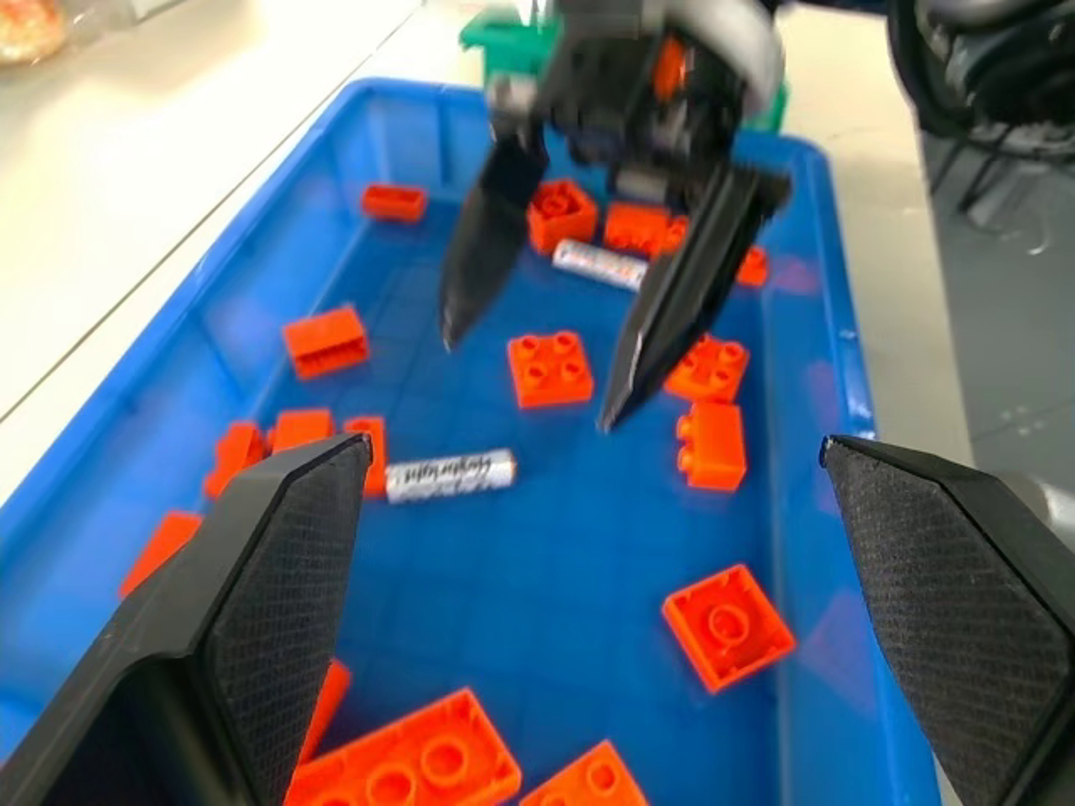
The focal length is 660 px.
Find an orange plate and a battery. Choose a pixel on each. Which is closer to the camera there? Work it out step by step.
Orange plate: at (733, 633), depth ≈ 20.6 cm
Battery: at (479, 471), depth ≈ 23.8 cm
Compare the depths: 20.6 < 23.8
Answer: orange plate
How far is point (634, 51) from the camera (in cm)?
18.0
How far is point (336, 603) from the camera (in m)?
0.085
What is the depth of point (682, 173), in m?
0.189
